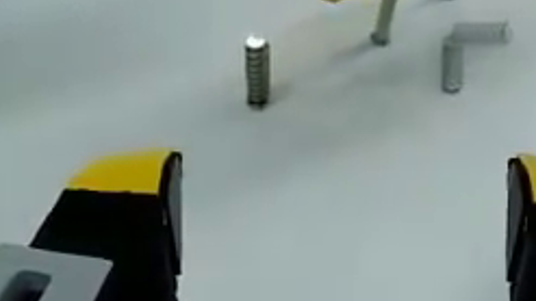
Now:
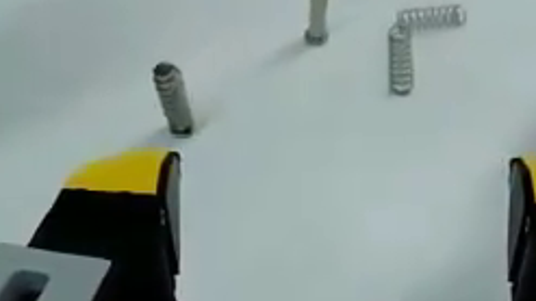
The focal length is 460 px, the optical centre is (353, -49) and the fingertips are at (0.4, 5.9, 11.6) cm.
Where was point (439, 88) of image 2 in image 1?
[485, 92]
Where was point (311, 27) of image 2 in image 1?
[377, 30]
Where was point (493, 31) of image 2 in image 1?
out of view
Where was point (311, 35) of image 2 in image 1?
[376, 37]
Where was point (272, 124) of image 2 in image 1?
[336, 106]
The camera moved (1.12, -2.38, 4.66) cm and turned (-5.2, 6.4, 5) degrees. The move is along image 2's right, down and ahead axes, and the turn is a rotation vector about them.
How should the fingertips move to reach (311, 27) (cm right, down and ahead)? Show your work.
Same point in image 1: (377, 30)
Lens distortion: small
Without the rotation = (377, 30) rotated by (5.2, -6.4, -5) degrees = (331, -13)
Disparity in y = -13 − 27 = -40 px
Pixels from centre = -13 − (-49) = 36 px
Depth = (focal length × move down − pixels from centre × move ahead) ÷ disparity = (460 × (-2.38) − 36 × 4.66) ÷ (-40) = (-1094.8 − 167.76) ÷ (-40) = -1262.56 ÷ (-40) = 31.6 cm
Right of the camera = (x − centre x) × depth ÷ focal length = (311 − 353) × 31.6 ÷ 460 = -2.9 cm
Down from the camera = (y − centre y) × depth ÷ focal length = (27 − (-49)) × 31.6 ÷ 460 = 5.2 cm
Offset = (right, down, depth) − fingertips = (-2.9, 5.2, 31.6) − (0.4, 5.9, 11.6) = (-3.3, -0.7, 20.0) cm
Between the fingers? no
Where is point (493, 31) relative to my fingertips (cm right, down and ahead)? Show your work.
Same point in image 1: out of view, so can't triangulate
Estimated depth ≈ 34.6 cm
Right of the camera ≈ 11.0 cm
Down from the camera ≈ 6.3 cm
Offset = (right, down, depth) − fingertips = (11.0, 6.3, 34.6) − (0.4, 5.9, 11.6) = (10.6, 0.4, 23.0) cm
Between the fingers? no
